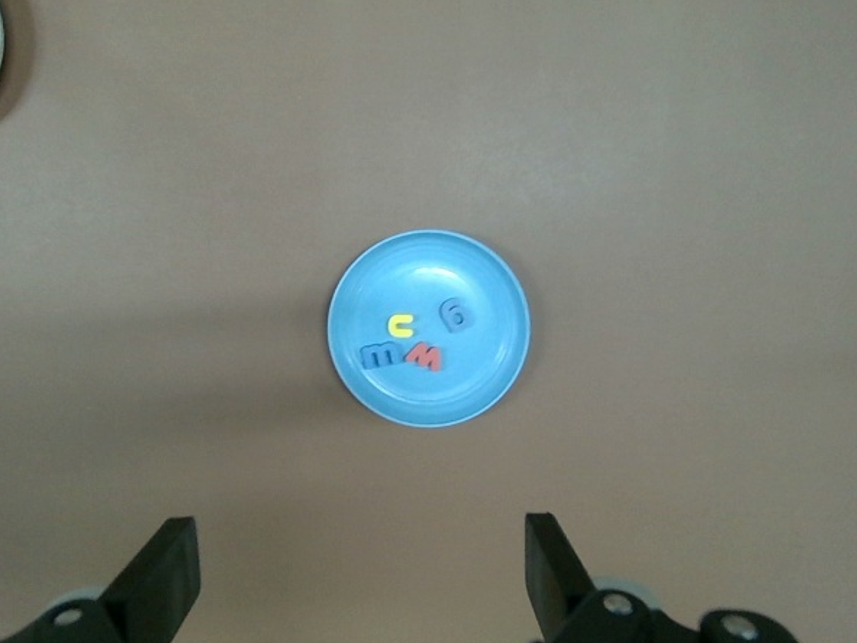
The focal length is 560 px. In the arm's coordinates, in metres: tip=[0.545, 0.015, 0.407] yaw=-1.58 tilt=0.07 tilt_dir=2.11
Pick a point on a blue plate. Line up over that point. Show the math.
Blue plate: pixel (430, 324)
Spot straight below the gripper: (409, 318)
Gap right in the picture ~ 0.021 m
Gap up in the picture ~ -0.007 m
Picture right, in the arm's axes = (cos(yaw), sin(yaw)) = (cos(-1.58), sin(-1.58)) = (-0.009, -1.000)
Picture up, in the arm's axes = (-sin(yaw), cos(yaw)) = (1.000, -0.009)
Move = gap right * picture right + gap up * picture up = 0.021 * (-0.009, -1.000) + (-0.007) * (1.000, -0.009) = (-0.007, -0.021) m
Goal = tip + move = (0.545, 0.015) + (-0.007, -0.021) = (0.538, -0.006) m
Distance to move = sqrt((-0.007)**2 + (-0.021)**2) = 0.022 m
Already lined up (within 0.02 m)? 0.022 >= 0.02, so no
